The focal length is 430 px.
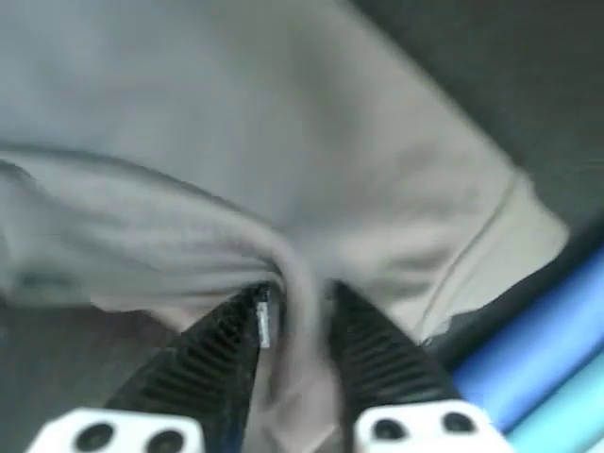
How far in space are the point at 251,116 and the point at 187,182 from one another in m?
0.03

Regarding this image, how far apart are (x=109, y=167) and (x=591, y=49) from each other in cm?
17.2

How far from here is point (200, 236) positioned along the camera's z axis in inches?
5.36

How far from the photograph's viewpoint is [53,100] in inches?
5.10

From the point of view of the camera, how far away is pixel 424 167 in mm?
146

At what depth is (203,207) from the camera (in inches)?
5.32

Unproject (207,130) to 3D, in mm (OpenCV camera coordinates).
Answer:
(-28, -28, 136)

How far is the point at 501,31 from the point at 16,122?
0.530 ft

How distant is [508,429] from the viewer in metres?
0.17

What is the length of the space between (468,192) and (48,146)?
0.14m

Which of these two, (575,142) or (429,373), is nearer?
(429,373)

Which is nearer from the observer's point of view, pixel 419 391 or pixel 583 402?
pixel 419 391

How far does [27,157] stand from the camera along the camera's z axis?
0.13 metres

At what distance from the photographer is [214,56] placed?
0.13 m

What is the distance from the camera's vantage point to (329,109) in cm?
13.8

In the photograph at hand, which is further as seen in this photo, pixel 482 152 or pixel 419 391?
pixel 482 152

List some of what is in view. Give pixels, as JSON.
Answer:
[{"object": "grey fabric", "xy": [296, 311]}]

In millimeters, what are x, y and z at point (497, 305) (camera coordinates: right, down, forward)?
(84, 36, 180)
